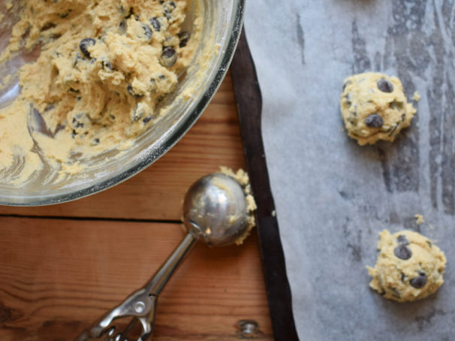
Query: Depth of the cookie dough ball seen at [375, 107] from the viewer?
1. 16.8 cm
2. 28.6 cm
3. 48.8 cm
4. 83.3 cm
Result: 3
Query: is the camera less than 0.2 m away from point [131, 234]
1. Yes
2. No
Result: 2
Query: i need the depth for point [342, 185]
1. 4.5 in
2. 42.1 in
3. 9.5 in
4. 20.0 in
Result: 4
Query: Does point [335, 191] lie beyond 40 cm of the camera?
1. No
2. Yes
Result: 2
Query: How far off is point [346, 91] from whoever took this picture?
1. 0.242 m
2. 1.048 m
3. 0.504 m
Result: 3
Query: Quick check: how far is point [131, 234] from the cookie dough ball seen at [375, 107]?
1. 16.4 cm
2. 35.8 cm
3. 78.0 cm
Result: 1
